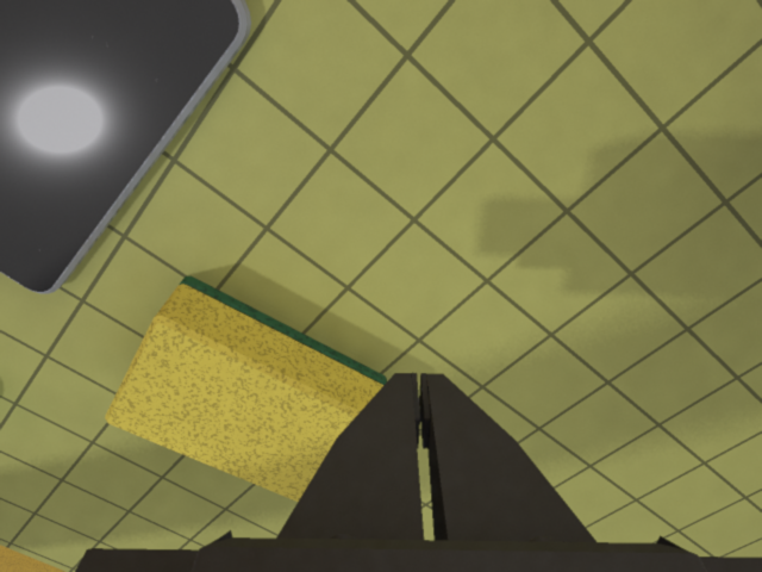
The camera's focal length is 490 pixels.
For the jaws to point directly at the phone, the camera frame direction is up.
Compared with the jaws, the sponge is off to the left.
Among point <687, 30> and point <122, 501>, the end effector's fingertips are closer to point <687, 30>.
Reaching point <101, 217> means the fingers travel one hundred seventeen millimetres left, twenty-nine millimetres up and fifty-nine millimetres forward.
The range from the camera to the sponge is one hundred ninety-four millimetres.
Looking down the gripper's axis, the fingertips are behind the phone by fifty-nine millimetres.
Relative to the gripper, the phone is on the left.
